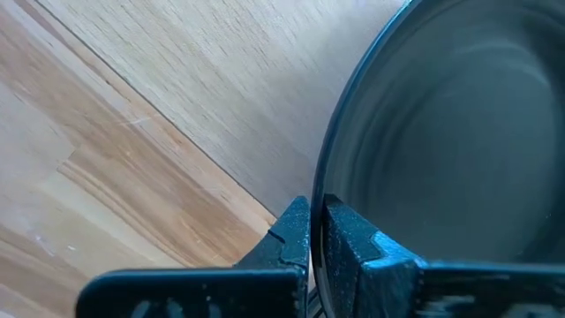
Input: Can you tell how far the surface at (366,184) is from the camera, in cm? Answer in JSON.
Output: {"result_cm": 12.8}
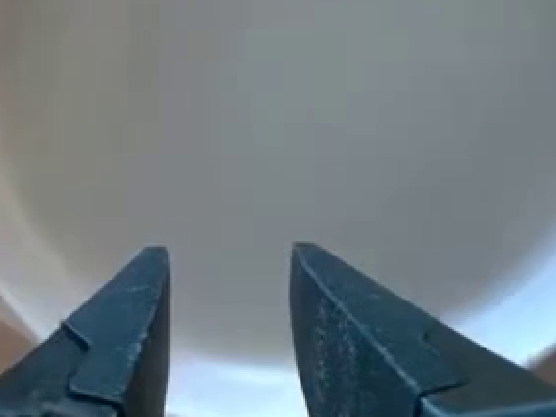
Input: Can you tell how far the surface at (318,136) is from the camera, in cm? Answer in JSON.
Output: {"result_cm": 16.5}
